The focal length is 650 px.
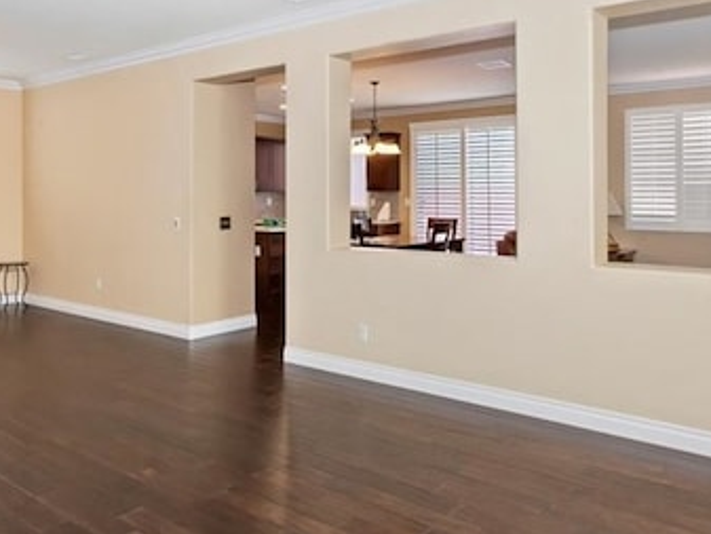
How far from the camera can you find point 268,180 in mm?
10210

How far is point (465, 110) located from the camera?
30.9 ft

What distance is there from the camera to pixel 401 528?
2.79 m

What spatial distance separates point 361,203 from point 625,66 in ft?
15.9

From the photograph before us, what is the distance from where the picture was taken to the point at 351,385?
4.80m

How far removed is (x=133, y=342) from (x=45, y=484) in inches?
115

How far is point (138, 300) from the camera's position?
262 inches

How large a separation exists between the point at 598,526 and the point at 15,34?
5.65m

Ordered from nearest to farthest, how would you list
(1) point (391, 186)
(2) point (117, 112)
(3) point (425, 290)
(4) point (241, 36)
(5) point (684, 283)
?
(5) point (684, 283) → (3) point (425, 290) → (4) point (241, 36) → (2) point (117, 112) → (1) point (391, 186)

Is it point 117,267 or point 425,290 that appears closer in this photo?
point 425,290

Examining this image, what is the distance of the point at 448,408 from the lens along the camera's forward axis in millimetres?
4292

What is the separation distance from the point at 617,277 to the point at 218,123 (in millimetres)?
3960

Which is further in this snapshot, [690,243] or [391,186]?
[391,186]

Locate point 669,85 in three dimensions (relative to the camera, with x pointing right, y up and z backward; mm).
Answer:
(3723, 2162, -7579)

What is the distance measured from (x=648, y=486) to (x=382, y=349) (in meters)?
2.06

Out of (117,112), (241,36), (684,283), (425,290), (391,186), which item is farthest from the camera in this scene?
(391,186)

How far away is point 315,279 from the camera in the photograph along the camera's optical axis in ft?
17.0

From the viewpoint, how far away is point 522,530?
279 centimetres

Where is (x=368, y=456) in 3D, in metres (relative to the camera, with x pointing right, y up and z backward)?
(0.06, -0.97, -3.53)

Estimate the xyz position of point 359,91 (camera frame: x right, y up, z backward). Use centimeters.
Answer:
(6, 228, -824)

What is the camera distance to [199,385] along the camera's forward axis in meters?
4.76

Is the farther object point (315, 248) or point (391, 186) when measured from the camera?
point (391, 186)

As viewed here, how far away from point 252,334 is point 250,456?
2.94 meters
